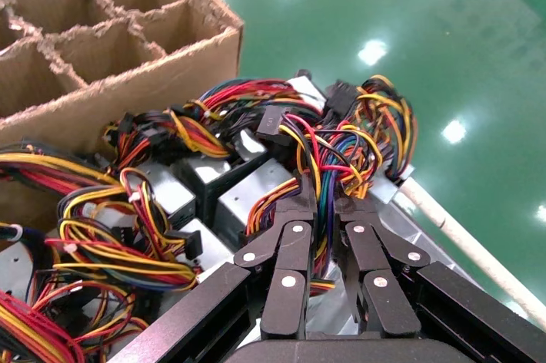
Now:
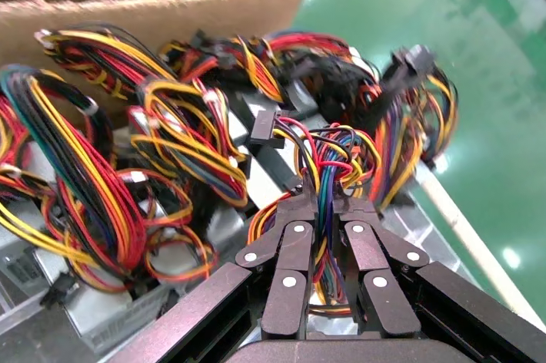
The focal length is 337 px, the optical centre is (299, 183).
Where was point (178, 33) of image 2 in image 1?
[115, 113]
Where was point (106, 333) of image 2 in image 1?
out of view
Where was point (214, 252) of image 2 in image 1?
hidden
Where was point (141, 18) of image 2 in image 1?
[71, 113]
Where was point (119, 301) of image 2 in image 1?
out of view
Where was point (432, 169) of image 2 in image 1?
[400, 186]
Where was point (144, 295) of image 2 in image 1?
out of view
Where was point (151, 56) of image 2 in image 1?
[77, 159]
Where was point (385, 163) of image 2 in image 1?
hidden
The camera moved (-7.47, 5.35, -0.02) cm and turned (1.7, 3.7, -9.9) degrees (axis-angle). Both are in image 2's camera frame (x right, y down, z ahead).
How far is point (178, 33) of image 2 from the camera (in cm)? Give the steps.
Same point in image 1: (115, 113)
Lens distortion: small
Corrected for the turn = (115, 113) rotated by (-1.7, -3.7, 9.9) degrees = (102, 88)
Parallax in x = 102 − 178 = -76 px
Pixels from centre = 102 − 299 = -197 px
Depth = (focal length × move right − pixels from centre × move ahead) ÷ parallax = (337 × (-7.47) − (-197) × (-0.02)) ÷ (-76) = (-2517.39 − 3.94) ÷ (-76) = -2521.33 ÷ (-76) = 33.2 cm
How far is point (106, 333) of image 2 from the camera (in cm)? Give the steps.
Same point in image 1: out of view, so can't triangulate
Estimated depth ≈ 24.0 cm
